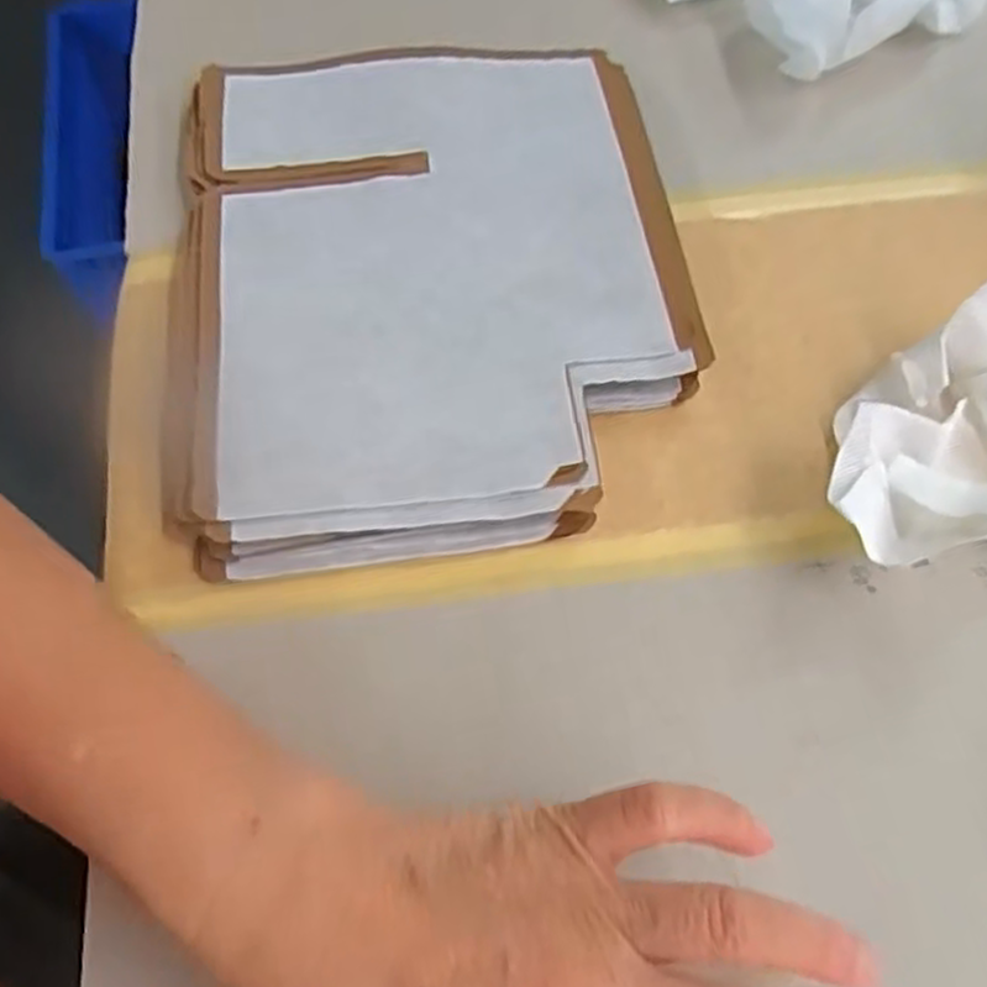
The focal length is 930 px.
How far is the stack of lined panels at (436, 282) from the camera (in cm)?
39.0
